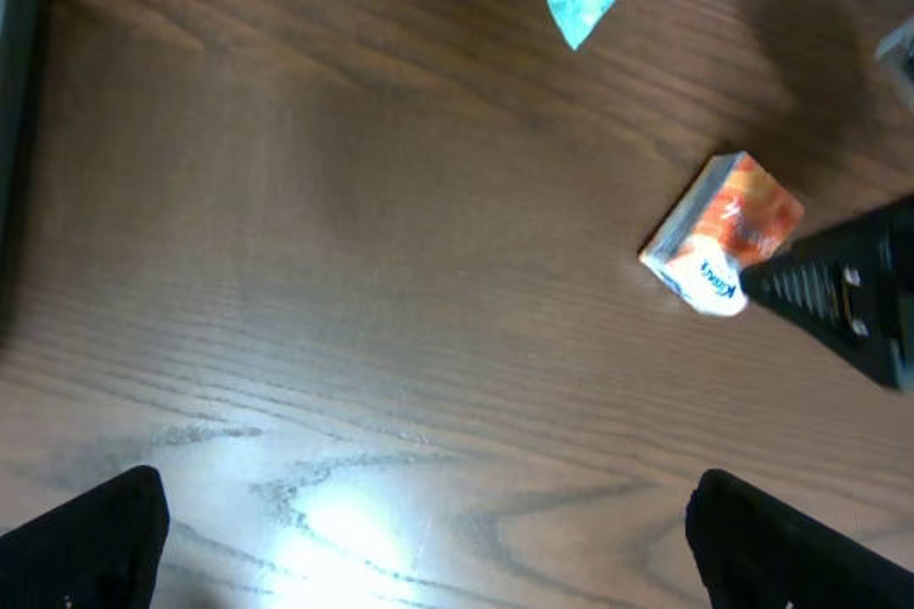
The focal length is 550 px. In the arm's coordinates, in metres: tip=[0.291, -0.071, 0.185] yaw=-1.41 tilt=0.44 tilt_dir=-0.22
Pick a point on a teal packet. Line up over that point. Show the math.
Teal packet: at (579, 26)
Spot straight below the gripper: (357, 350)
Gap right in the picture ≈ 0.110 m
Gap up in the picture ≈ 0.168 m
Picture right, in the arm's axes = (cos(yaw), sin(yaw)) = (cos(-1.41), sin(-1.41)) = (0.160, -0.987)
Picture up, in the arm's axes = (-sin(yaw), cos(yaw)) = (0.987, 0.160)
Move = gap right × picture right + gap up × picture up = 0.110 × (0.160, -0.987) + 0.168 × (0.987, 0.160) = (0.183, -0.082) m
New position = tip + move = (0.291, -0.071) + (0.183, -0.082) = (0.474, -0.153) m
Distance to move = √(0.183² + (-0.082)²) = 0.201 m
Lined up to begin with (within 0.02 m)? 0.201 ≥ 0.02, so no
